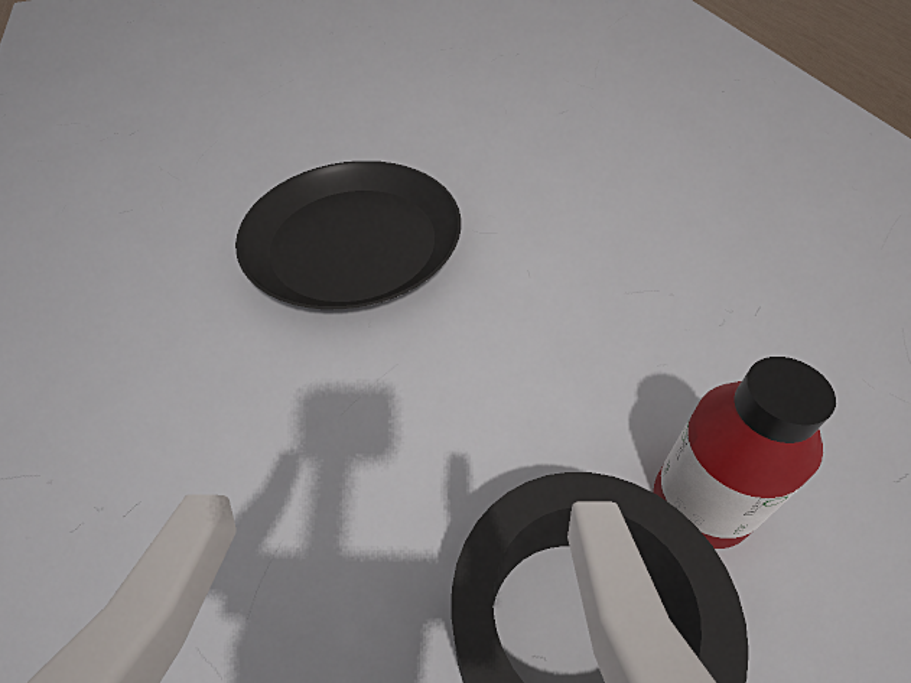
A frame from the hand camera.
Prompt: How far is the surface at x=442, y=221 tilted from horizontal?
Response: Approx. 37°

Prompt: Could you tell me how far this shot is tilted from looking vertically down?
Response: Approx. 39°

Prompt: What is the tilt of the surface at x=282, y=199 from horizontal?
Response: Approx. 39°

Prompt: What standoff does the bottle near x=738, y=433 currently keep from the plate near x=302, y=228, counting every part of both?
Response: Approx. 17.7 cm

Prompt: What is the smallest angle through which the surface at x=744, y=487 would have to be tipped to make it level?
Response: Approx. 88°

